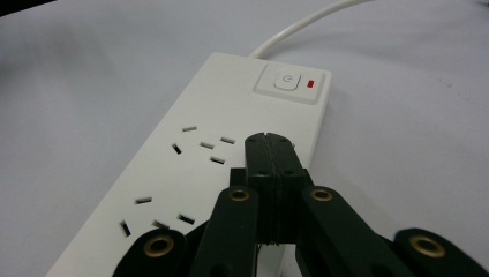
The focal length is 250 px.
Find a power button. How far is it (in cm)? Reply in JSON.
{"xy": [287, 79], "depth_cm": 15.0}
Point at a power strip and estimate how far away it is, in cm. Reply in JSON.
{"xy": [248, 96], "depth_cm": 14.7}
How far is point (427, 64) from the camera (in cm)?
18.5
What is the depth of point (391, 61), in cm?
19.0
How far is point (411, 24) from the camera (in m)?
0.217
